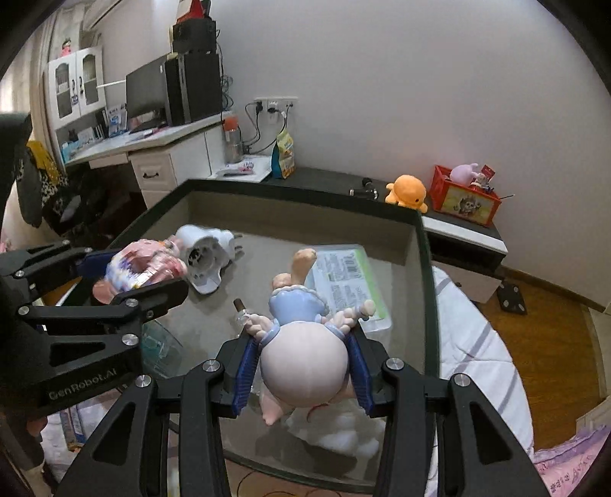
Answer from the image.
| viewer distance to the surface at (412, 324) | 15.3 centimeters |
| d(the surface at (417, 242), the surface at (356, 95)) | 104.5 centimeters |
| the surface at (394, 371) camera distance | 7.0 centimeters |
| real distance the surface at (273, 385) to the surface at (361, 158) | 121.0 centimeters |
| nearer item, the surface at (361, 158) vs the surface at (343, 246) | the surface at (343, 246) |
